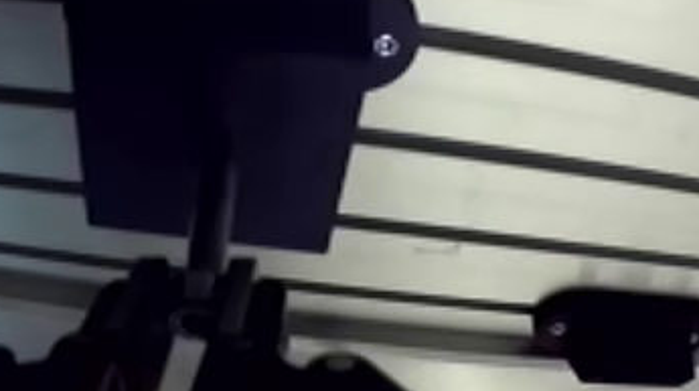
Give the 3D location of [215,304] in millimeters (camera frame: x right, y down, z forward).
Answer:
(-28, 23, 159)

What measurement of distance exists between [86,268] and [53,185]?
5.5cm

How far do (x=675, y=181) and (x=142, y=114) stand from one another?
228mm

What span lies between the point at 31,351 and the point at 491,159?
265 mm

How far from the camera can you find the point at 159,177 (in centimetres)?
21.2

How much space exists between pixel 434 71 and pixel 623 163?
0.092 meters

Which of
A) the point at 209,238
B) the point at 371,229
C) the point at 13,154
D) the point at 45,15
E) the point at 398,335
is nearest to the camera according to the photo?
the point at 209,238

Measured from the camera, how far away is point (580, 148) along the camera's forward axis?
298 millimetres

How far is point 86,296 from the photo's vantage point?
368 mm

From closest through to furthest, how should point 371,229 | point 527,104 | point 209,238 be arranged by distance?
1. point 209,238
2. point 527,104
3. point 371,229

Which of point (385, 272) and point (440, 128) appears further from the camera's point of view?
point (385, 272)

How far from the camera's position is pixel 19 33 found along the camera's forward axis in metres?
0.258

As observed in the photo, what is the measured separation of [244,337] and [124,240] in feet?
0.713

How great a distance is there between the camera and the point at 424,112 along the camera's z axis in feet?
0.936

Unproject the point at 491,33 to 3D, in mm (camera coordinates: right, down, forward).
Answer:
(48, -55, 258)

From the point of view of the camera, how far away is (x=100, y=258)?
35.9 cm

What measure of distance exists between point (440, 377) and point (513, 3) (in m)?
0.222

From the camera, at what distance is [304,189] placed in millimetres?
215

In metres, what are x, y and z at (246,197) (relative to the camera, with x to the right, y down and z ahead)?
(-0.029, 0.001, 0.217)

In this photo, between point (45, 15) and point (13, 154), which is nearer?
point (45, 15)

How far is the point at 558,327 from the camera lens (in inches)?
14.76

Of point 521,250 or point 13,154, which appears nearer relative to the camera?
point 13,154

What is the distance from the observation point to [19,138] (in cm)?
29.6
